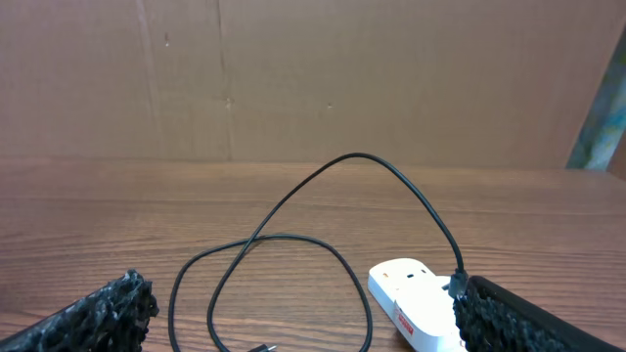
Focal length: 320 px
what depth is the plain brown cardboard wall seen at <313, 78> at 57.7 centimeters
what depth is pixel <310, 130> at 61.5 centimeters
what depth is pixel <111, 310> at 7.4 centimeters
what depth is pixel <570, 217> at 46.1 centimeters
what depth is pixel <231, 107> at 60.4 centimeters
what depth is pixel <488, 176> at 58.5 centimeters
